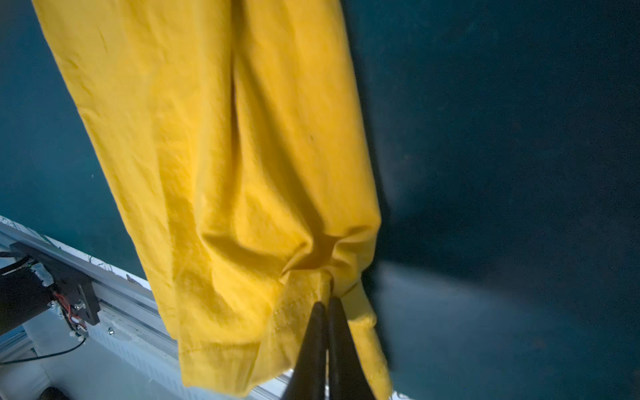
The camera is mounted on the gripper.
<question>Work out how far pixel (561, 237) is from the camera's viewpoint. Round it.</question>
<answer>8 centimeters</answer>
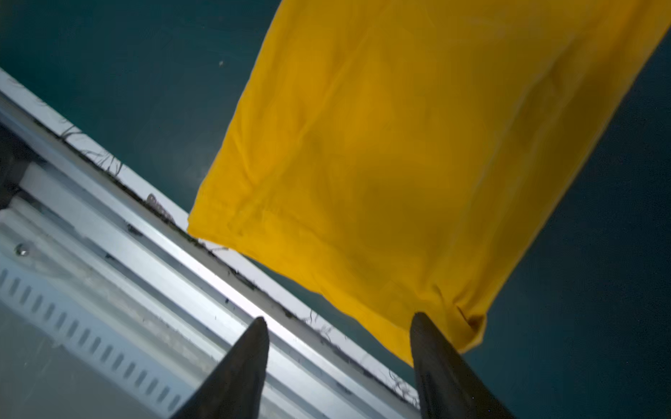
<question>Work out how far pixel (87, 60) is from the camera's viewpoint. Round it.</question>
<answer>16 centimeters</answer>
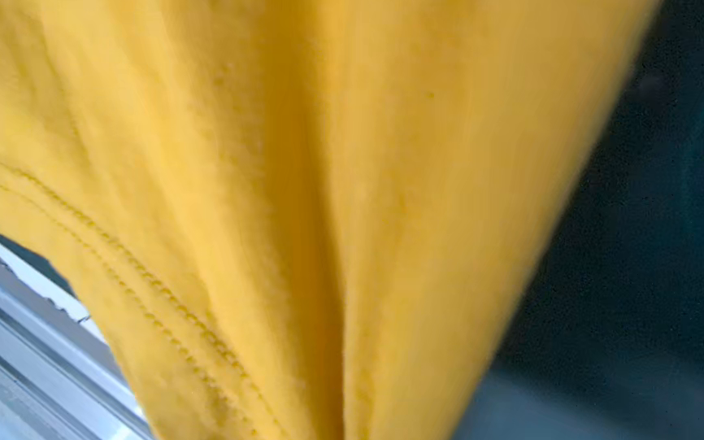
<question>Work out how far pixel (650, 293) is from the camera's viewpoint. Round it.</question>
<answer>9 centimeters</answer>
